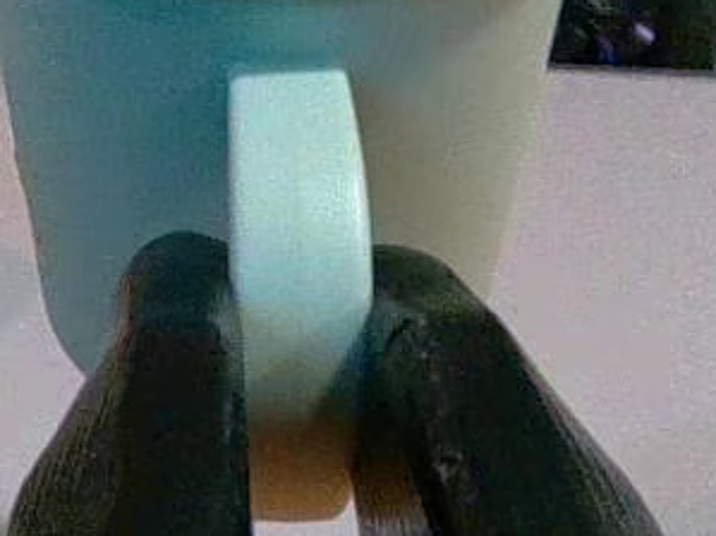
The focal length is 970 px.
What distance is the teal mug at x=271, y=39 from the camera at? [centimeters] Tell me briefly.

Estimated at 9 centimetres.

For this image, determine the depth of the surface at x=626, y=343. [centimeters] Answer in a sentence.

That's 38 centimetres.

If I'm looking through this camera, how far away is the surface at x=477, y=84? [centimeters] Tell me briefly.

Looks like 11 centimetres.

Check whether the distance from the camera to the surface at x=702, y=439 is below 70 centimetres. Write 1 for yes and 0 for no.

1

